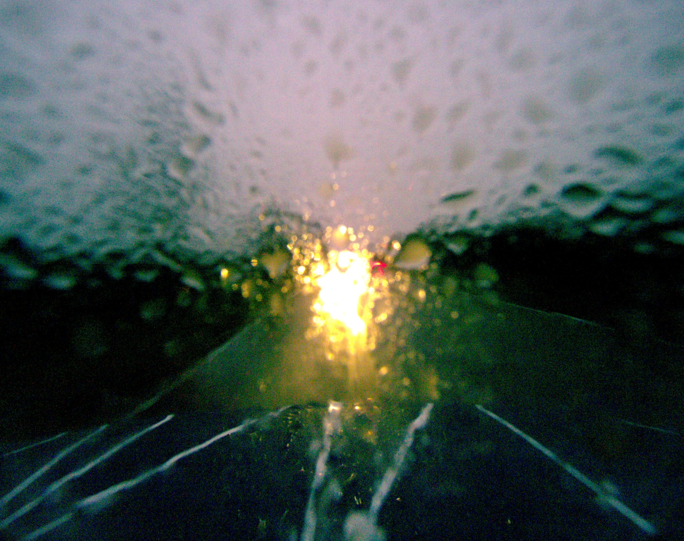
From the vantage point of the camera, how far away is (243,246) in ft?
85.1

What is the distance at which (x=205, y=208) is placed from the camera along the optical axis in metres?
12.5

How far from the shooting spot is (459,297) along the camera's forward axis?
12.1m

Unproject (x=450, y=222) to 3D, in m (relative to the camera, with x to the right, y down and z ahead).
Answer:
(13.38, -5.95, 34.44)

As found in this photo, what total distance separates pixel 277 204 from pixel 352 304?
64.3ft

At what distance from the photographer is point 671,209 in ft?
35.9

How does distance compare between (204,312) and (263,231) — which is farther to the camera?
(263,231)

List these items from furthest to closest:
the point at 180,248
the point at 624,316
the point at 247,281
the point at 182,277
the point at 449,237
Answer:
the point at 449,237 → the point at 247,281 → the point at 182,277 → the point at 180,248 → the point at 624,316

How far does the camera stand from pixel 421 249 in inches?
1417

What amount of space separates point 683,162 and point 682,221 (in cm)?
287

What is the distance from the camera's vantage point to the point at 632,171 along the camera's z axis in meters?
10.7

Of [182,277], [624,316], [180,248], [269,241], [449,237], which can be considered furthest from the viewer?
[449,237]

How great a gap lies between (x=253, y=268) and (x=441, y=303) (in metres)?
14.9

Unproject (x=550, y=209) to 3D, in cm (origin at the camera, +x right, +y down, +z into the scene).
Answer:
(994, -291, 1342)

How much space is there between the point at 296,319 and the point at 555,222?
14.4 meters

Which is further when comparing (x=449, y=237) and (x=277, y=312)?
(x=449, y=237)

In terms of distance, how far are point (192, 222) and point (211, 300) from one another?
13.5 ft

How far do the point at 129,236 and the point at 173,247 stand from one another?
1388mm

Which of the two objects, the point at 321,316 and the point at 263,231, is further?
the point at 263,231

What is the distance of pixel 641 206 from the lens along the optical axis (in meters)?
12.2

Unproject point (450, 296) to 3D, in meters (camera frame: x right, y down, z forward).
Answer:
(4.78, 1.14, 12.33)

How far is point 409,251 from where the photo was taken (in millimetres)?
41054

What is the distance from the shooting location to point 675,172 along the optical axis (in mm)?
9642
